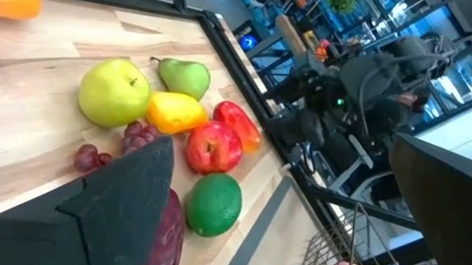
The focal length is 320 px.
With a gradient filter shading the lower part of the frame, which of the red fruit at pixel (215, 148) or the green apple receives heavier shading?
the red fruit
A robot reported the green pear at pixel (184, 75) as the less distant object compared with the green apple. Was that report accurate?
no
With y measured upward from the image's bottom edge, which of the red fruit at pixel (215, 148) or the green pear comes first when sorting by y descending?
the green pear
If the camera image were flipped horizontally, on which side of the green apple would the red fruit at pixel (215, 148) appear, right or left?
left
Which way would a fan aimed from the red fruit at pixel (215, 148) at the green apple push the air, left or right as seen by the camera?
left
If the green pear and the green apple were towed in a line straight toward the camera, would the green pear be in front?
no
